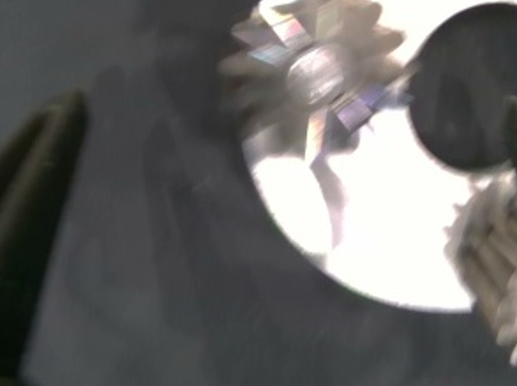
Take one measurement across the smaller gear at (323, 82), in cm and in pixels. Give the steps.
Physical size: about 3.9 cm
Edges: (260, 6), (360, 126)
Apparent size = sqrt((360 - 260)^2 + (126 - 6)^2) = 156 px
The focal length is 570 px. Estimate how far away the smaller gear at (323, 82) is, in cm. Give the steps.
Depth = focal length * physical size / apparent size = 570 * 3.9 / 156 = 14.2 cm
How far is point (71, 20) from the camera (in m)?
0.155
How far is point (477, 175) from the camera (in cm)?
16.9
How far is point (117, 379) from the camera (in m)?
0.188
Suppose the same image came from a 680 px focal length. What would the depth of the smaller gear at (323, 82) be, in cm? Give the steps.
Depth = focal length * physical size / apparent size = 680 * 3.9 / 156 = 17.0 cm
